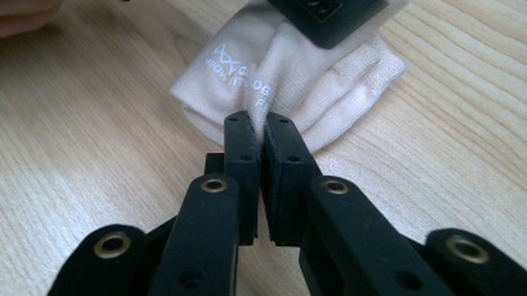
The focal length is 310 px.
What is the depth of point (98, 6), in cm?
14.9
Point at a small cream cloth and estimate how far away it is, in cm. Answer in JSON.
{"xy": [261, 71], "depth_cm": 9.3}
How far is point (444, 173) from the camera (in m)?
0.11
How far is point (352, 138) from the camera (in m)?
0.12
